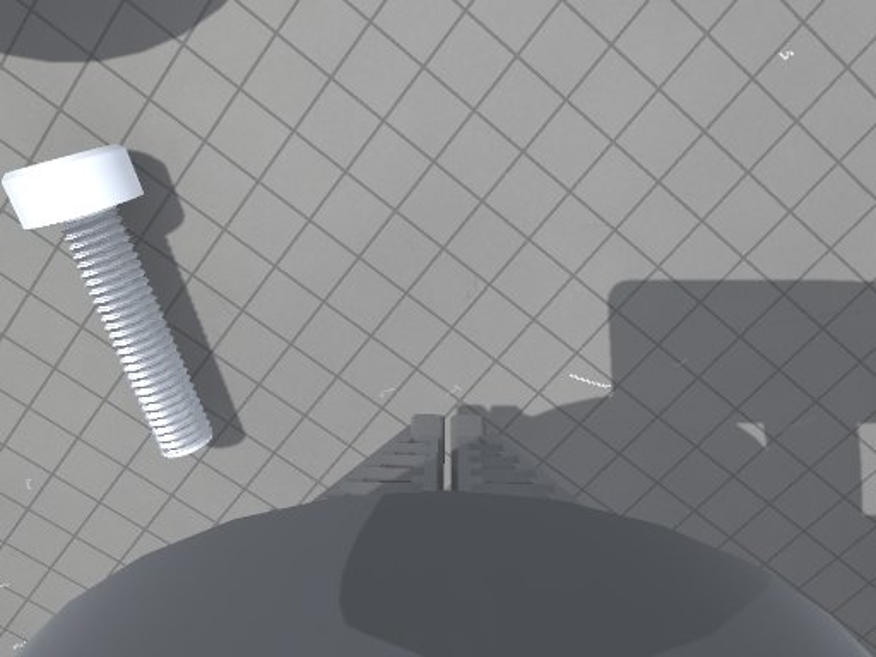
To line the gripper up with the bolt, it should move 6 centimetres left and 2 centimetres up.
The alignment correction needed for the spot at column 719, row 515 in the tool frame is 6 centimetres right and 3 centimetres down.
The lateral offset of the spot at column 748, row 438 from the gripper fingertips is 6 centimetres right.
